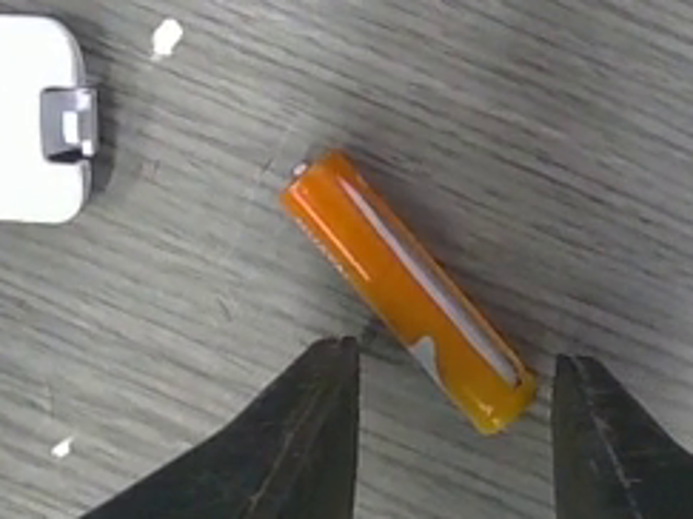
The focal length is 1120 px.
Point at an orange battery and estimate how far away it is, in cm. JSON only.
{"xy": [332, 198], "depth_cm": 14.1}
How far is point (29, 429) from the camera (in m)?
0.161
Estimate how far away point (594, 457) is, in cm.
10.4
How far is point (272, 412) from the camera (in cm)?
11.6
